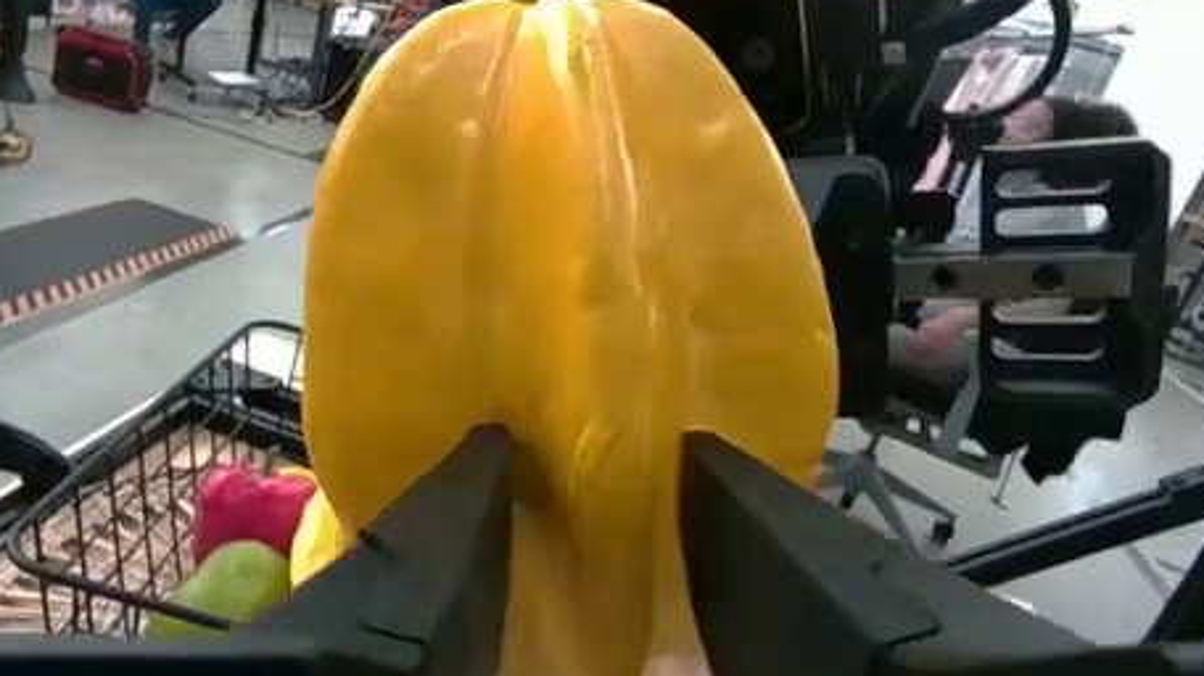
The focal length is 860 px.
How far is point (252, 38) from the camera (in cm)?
530.5
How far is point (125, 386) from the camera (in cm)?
218.7
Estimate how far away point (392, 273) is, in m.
0.106
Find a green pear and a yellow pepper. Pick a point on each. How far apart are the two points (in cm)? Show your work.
Green pear: pixel (236, 584), depth ≈ 41.1 cm
Yellow pepper: pixel (563, 289), depth ≈ 9.8 cm
Gap in the image plane ≈ 19.5 cm
Depth gap = 41.1 − 9.8 = 31.3 cm
Distance = √(gap in the image plane² + depth gap²) = √(19.5² + 31.3²) = 36.9 cm
